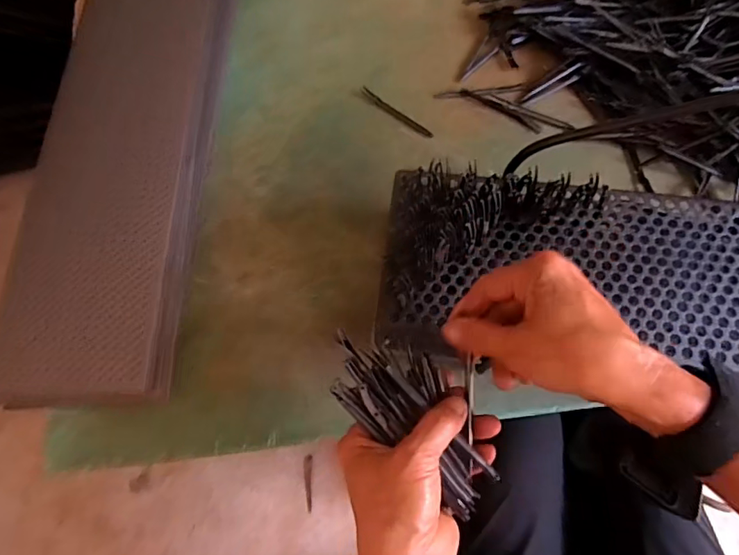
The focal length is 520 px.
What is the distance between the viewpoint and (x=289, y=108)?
0.560 meters

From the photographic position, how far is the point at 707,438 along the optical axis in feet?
0.803

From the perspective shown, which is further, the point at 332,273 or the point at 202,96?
the point at 202,96

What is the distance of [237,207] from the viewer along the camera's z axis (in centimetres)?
51.9

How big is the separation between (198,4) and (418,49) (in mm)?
252

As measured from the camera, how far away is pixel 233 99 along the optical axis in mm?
558

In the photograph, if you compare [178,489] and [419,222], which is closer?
[419,222]

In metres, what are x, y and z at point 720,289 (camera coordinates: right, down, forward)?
(0.265, 0.009, 0.379)

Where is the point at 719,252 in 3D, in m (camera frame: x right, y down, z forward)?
(0.273, -0.020, 0.389)

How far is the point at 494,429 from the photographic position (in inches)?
12.96

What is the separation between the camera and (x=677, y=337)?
0.371 m

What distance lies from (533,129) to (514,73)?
0.247 ft

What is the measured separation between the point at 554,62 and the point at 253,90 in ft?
1.092

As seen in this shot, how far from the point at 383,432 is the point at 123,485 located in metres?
0.867

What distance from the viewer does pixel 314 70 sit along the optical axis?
1.879 ft

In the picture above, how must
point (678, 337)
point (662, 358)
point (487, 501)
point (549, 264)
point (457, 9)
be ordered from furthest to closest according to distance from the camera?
1. point (457, 9)
2. point (487, 501)
3. point (678, 337)
4. point (549, 264)
5. point (662, 358)

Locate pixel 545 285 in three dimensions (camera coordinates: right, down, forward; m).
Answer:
(0.096, 0.004, 0.278)

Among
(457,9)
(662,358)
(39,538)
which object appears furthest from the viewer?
(39,538)

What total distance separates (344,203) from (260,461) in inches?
25.29

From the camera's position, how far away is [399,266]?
0.371 metres

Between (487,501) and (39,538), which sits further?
(39,538)

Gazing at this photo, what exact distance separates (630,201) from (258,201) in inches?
14.85

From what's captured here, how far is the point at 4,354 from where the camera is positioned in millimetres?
451
